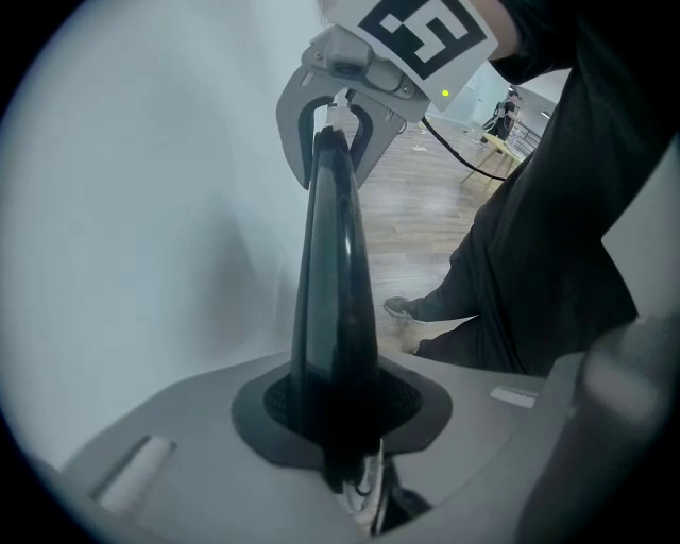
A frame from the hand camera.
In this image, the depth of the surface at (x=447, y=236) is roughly 1.21 meters.
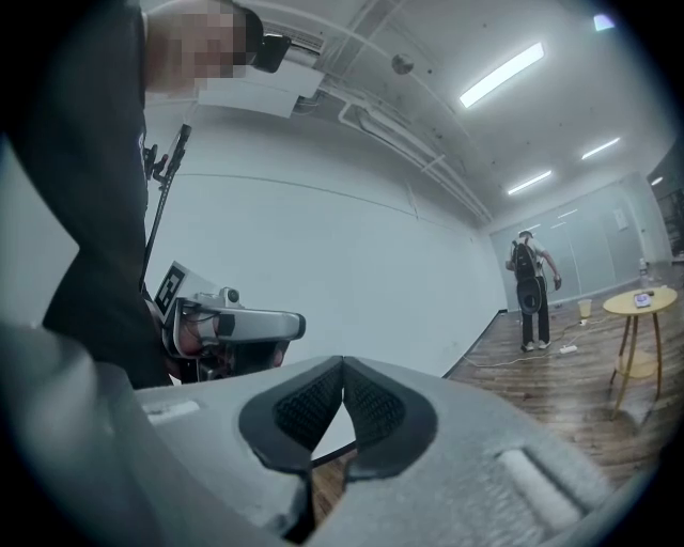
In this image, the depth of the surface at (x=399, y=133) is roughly 1.32 meters.
